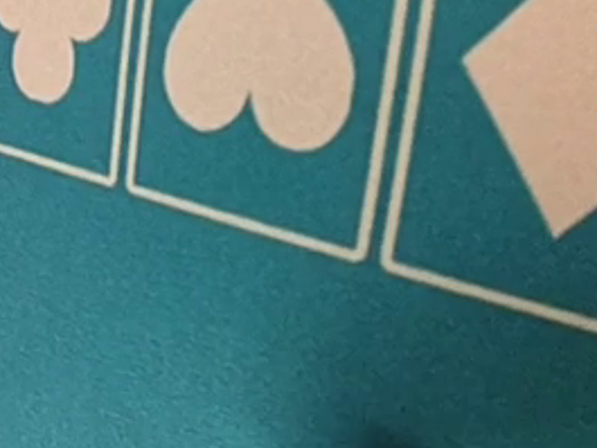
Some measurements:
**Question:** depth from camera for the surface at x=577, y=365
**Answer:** approx. 89 millimeters

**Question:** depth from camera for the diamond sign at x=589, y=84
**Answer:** approx. 84 millimeters

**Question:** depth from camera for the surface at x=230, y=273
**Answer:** approx. 114 millimeters

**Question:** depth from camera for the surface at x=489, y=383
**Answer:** approx. 95 millimeters

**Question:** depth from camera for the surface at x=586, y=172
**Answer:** approx. 85 millimeters

